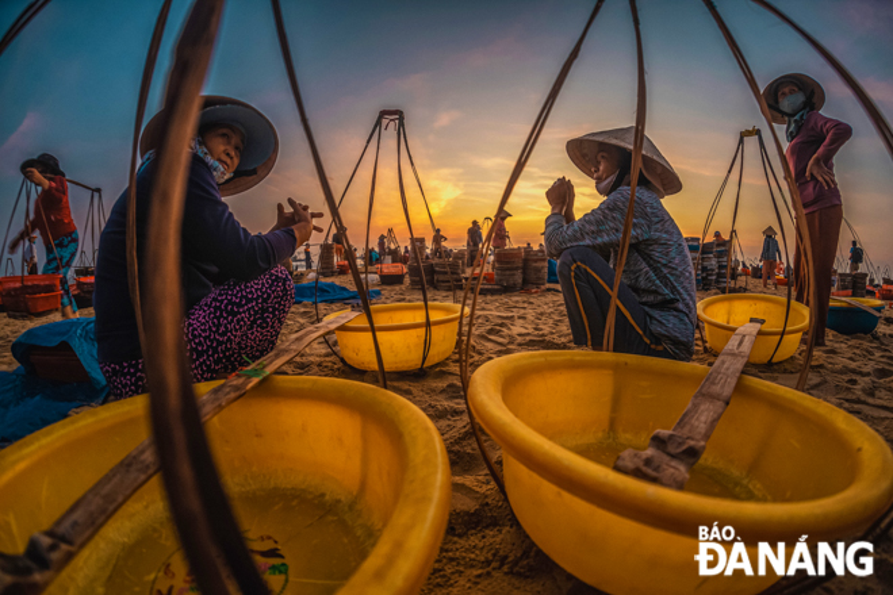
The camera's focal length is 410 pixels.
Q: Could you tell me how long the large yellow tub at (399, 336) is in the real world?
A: 1.6ft.
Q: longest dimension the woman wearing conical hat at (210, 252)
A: 3.0ft.
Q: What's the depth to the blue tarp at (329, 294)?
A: 11.8ft.
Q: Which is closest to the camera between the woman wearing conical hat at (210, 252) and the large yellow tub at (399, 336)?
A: The woman wearing conical hat.
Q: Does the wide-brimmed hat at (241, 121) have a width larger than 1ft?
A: Yep.
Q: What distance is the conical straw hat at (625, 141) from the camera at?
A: 4.7ft.
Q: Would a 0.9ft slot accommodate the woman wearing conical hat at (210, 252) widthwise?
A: Nope.
